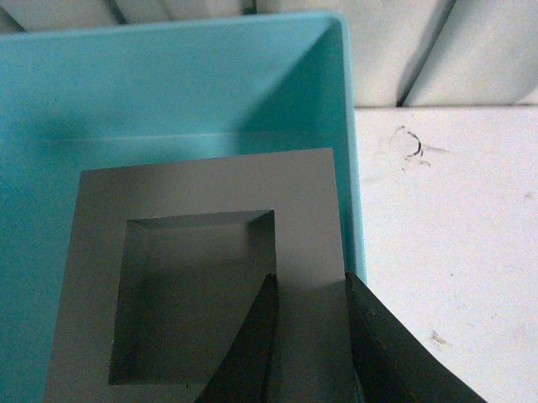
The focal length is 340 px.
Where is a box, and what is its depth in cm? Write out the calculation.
Pixel: (172, 255)
Edges: (65, 276), (344, 275)
Apparent span = sqrt((344 - 65)^2 + (276 - 275)^2) = 279 px
Actual span ≈ 8.8 cm
Distance = focal length * actual span / apparent span = 340 * 8.8 / 279 = 10.7 cm
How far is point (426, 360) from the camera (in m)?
0.07
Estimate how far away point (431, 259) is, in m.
0.23
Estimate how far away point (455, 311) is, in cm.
21.8
